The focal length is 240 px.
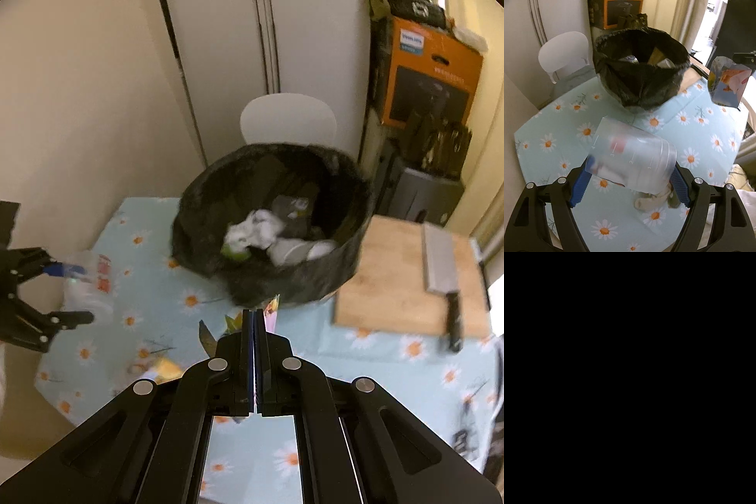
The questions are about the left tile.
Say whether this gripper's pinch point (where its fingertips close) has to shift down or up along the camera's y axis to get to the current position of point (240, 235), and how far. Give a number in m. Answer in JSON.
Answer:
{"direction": "up", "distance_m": 0.068}

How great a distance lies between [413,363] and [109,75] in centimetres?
102.3

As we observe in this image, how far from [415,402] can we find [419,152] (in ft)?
2.826

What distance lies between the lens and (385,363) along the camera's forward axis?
313 mm

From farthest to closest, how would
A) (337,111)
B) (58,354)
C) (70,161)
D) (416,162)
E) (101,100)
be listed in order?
(337,111)
(416,162)
(101,100)
(70,161)
(58,354)

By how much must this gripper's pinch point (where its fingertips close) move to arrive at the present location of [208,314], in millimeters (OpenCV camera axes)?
(-74, 69, 274)

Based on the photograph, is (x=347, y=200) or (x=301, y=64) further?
(x=301, y=64)

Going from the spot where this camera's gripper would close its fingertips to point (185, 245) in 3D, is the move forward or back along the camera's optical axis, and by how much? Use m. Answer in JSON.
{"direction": "forward", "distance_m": 0.182}

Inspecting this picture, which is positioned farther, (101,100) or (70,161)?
(101,100)

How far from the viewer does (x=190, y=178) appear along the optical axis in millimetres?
1052

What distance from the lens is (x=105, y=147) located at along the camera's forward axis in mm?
549

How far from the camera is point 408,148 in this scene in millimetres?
742

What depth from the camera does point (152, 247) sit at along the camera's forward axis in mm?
508

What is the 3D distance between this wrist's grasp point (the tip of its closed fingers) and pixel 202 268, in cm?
18.9

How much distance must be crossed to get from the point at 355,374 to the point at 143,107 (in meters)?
0.948

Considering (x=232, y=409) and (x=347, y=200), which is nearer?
(x=232, y=409)

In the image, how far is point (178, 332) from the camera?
1.272 ft

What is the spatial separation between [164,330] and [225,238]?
0.197 m

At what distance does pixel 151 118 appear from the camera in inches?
28.12

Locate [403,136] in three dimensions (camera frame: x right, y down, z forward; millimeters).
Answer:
(631, -483, 758)

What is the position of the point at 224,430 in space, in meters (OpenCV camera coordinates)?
(-0.040, 0.267, 0.285)

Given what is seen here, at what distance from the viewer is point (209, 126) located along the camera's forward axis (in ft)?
4.389

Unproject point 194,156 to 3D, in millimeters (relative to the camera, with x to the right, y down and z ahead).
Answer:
(-275, -459, 1048)

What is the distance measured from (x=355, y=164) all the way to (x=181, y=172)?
84.7cm

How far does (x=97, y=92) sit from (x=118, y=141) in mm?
185

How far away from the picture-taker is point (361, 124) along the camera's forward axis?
1.098 m

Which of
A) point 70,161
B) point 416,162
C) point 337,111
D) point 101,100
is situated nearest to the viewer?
point 70,161
